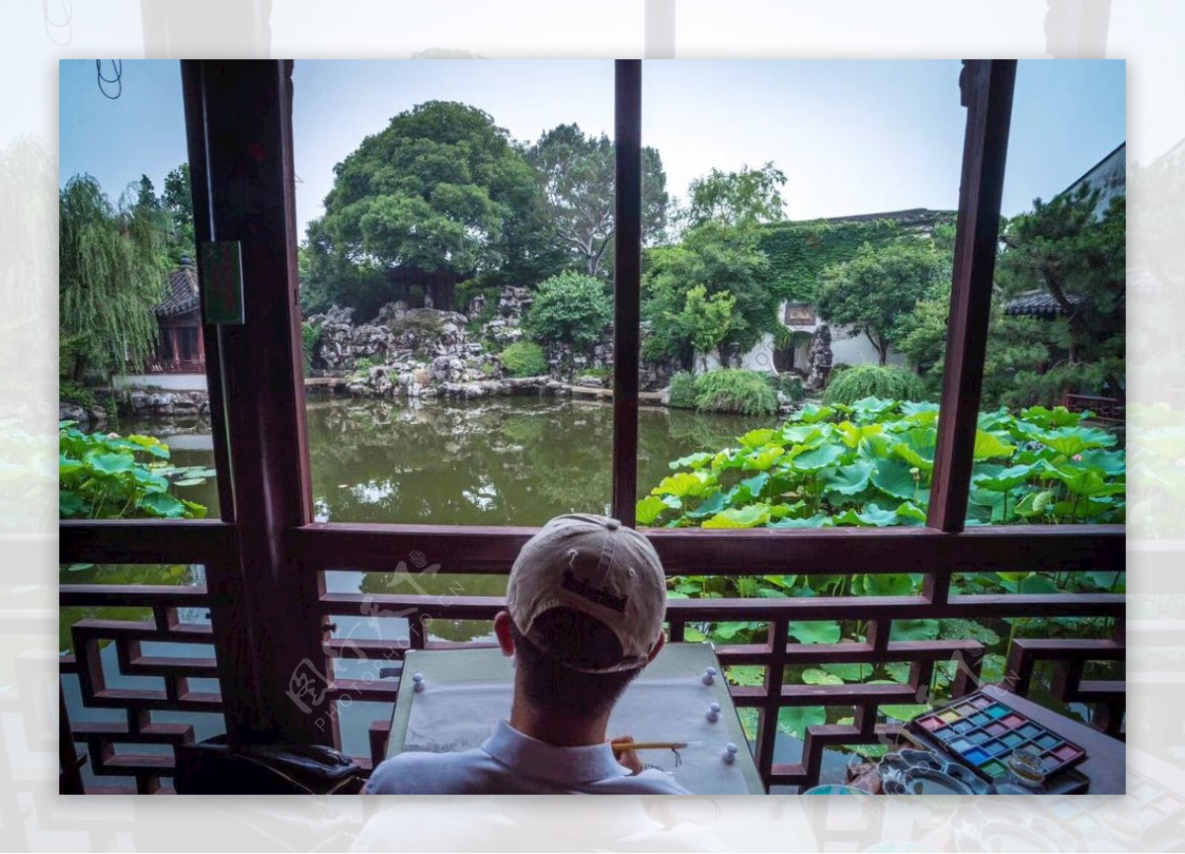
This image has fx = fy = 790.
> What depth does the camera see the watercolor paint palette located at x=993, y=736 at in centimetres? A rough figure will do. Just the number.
123
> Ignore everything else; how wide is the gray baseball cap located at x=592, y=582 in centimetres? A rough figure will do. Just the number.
19
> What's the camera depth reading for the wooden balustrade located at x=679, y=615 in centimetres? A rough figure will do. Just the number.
127
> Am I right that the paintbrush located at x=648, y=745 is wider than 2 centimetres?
no
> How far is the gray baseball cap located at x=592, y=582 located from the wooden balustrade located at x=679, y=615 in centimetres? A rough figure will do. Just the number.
36
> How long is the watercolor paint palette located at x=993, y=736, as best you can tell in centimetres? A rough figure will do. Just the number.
28
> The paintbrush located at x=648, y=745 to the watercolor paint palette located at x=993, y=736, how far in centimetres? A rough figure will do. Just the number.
57
